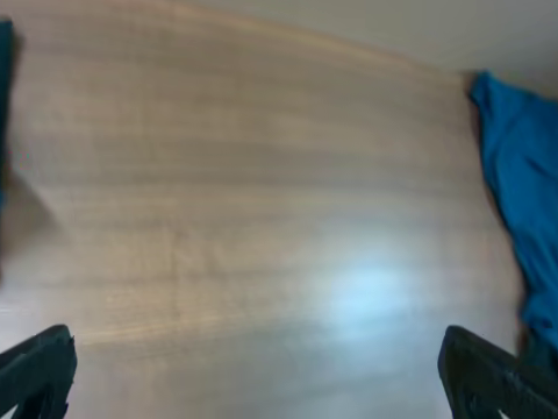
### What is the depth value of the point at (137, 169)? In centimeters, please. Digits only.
36.8

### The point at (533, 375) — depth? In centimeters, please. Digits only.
6.9

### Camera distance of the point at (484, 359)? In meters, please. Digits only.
0.079

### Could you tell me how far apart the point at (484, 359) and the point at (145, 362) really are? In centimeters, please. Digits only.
30.9

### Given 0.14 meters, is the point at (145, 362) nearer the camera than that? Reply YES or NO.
NO

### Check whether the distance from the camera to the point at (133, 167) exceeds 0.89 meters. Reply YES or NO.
NO

